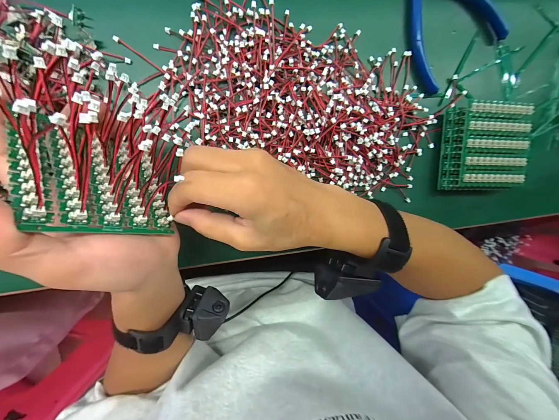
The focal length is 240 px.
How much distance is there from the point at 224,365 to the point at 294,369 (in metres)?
0.08

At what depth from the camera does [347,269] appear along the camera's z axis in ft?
0.75

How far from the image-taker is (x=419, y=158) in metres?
0.27

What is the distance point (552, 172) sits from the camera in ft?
1.04

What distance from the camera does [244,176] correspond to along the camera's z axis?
14.5 cm

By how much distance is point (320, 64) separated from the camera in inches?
9.56

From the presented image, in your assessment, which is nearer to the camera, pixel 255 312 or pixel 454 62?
pixel 454 62

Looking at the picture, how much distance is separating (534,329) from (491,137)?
7.42 inches

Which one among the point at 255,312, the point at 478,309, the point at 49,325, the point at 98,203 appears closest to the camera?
the point at 98,203

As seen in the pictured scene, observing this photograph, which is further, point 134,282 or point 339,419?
point 339,419

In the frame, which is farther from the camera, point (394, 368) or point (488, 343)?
point (394, 368)

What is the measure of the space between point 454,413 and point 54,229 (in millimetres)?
306

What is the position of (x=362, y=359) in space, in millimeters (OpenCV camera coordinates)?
(94, 170, 276)

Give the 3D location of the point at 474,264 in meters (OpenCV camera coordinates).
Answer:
(0.192, 0.054, 0.239)

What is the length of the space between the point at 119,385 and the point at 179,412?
0.10 metres

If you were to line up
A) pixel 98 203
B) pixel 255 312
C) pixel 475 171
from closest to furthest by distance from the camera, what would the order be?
pixel 98 203 → pixel 475 171 → pixel 255 312

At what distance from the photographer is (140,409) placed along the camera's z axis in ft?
0.74

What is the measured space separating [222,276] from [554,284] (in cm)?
63.5

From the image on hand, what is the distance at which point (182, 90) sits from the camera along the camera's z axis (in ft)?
0.75

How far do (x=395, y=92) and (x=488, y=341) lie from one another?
253 millimetres

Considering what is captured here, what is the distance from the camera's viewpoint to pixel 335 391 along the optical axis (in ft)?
0.80

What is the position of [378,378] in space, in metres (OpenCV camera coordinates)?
(0.103, 0.174, 0.251)

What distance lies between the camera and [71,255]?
0.13m
